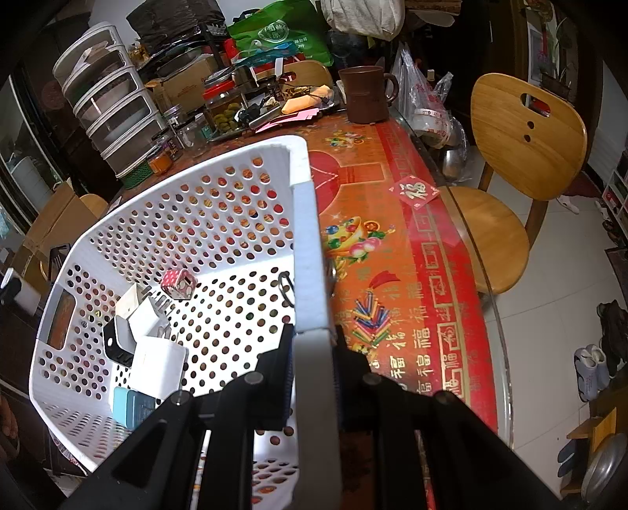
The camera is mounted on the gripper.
Comparing the point at [426, 155] and the point at [398, 338], the smaller distance from the camera belongs to the point at [398, 338].
Comparing the point at [379, 354] and the point at [378, 185], the smaller distance from the camera belongs to the point at [379, 354].
Comparing the point at [356, 70] and the point at [243, 134], the smaller distance from the camera belongs to the point at [356, 70].
